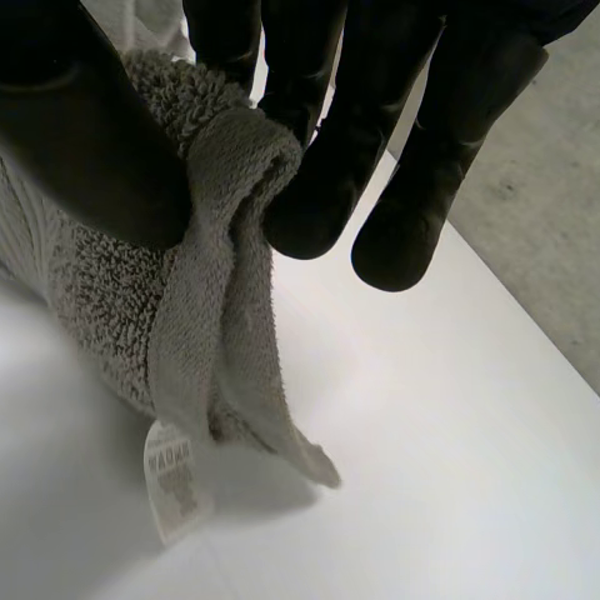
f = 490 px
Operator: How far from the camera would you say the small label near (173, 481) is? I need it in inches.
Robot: Depth: 7.9 in.
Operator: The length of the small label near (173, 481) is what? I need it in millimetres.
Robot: around 45 mm
